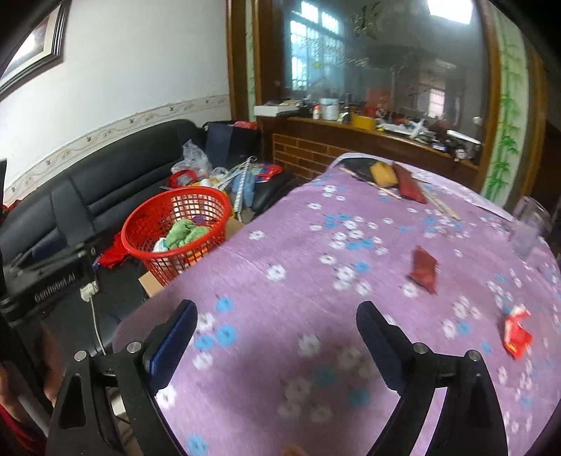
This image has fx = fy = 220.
Please report the distance between the lens and the spot at (375, 333).

8.2cm

How far from the camera would you say the spot at (421, 219) is?

38.2cm

For my depth test, please say which of the spot at (293, 208) and the spot at (127, 336) is the farther object.

the spot at (293, 208)

